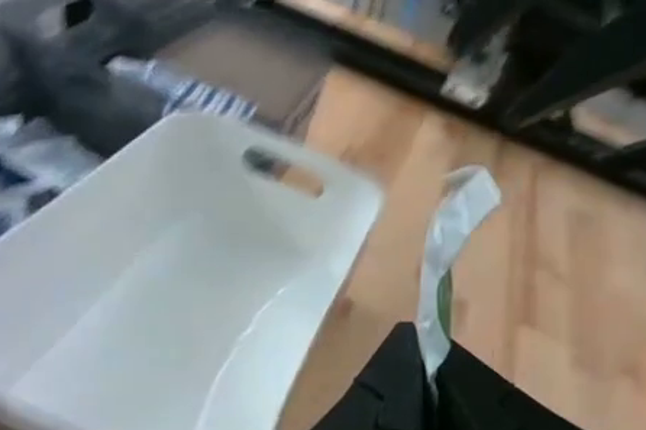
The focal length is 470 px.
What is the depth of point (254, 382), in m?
0.27
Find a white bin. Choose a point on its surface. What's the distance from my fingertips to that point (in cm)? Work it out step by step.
Where the fingertips would meet: pixel (425, 347), depth ≈ 11.0 cm
White bin: pixel (177, 275), depth ≈ 29.7 cm
Forward = object depth - fingertip depth = 29.7 - 11.0 = 18.7 cm
Right of the fingertips ≈ -14.0 cm
Down from the fingertips ≈ -1.2 cm
Total distance = sqrt(forward^2 + right^2 + down^2) = sqrt(18.7^2 + (-14.0)^2 + (-1.2)^2) = 23.4 cm
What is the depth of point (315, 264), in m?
0.33
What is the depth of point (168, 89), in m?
0.37
